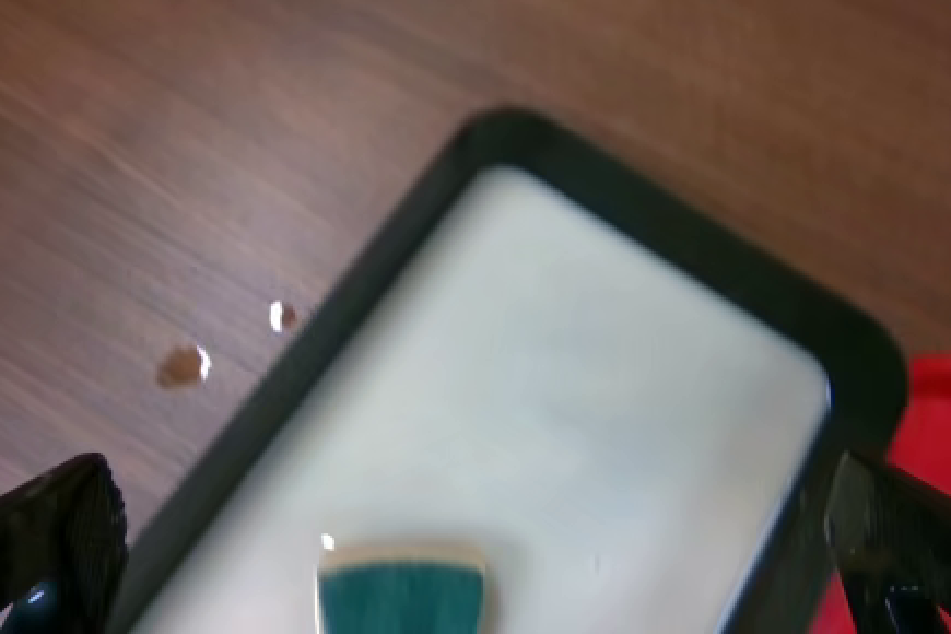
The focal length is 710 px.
what's the forward distance to the green sponge from the fingertips along the tool axis
A rough figure will do.
approximately 97 mm
How far apart sideways are the gripper tips and the green sponge, and in what direction? A rough figure will do.
left 29 mm
